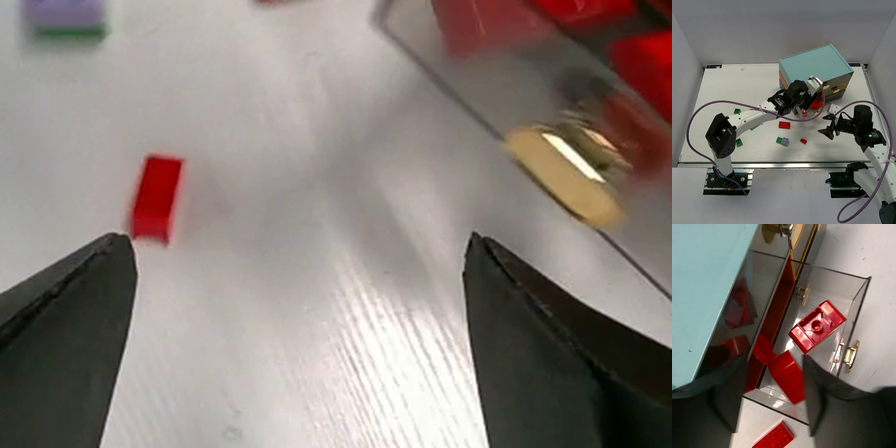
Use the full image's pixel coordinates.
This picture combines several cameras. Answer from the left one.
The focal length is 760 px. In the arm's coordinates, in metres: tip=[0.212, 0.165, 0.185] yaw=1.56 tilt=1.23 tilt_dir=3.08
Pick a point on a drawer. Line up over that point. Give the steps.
Drawer: at (486, 82)
Where the gripper would land: (248, 349)
Gap right in the picture ≈ 0.066 m
Gap up in the picture ≈ 0.075 m
Picture right, in the arm's axes = (cos(yaw), sin(yaw)) = (cos(1.56), sin(1.56)) = (0.011, 1.000)
Picture up, in the arm's axes = (-sin(yaw), cos(yaw)) = (-1.000, 0.011)
Move = gap right × picture right + gap up × picture up = 0.066 × (0.011, 1.000) + 0.075 × (-1.000, 0.011) = (-0.074, 0.067) m
Target = tip + move = (0.212, 0.165) + (-0.074, 0.067) = (0.138, 0.232) m
Distance to move = √((-0.074)² + 0.067²) = 0.100 m
Lined up already (within 0.02 m)? 0.100 ≥ 0.02, so no
